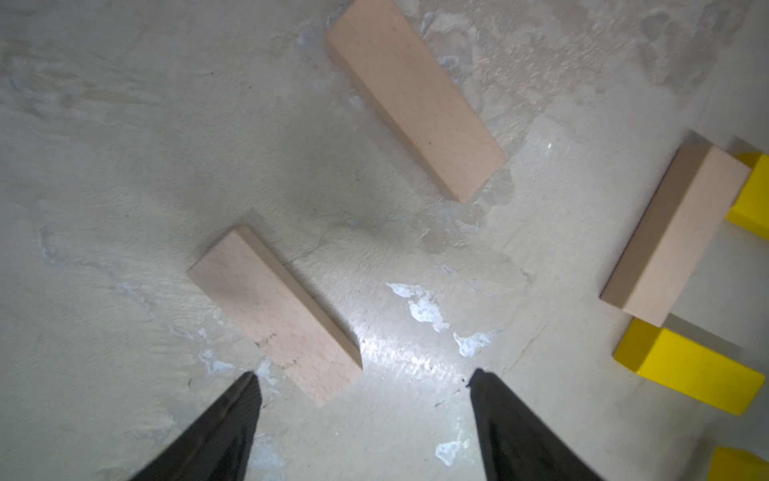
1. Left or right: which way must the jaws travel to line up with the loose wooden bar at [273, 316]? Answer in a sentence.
In the photo, the loose wooden bar at [273, 316] is found to the left of the gripper.
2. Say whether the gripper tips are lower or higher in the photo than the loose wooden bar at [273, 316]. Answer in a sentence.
In the photo, the gripper tips appear lower than the loose wooden bar at [273, 316].
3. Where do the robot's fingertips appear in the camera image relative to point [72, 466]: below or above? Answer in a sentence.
The robot's fingertips appear above point [72, 466] in the camera image.
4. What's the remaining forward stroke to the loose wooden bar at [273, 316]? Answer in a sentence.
For the fingertips to be even with the loose wooden bar at [273, 316], the arm must advance 3.4 cm.
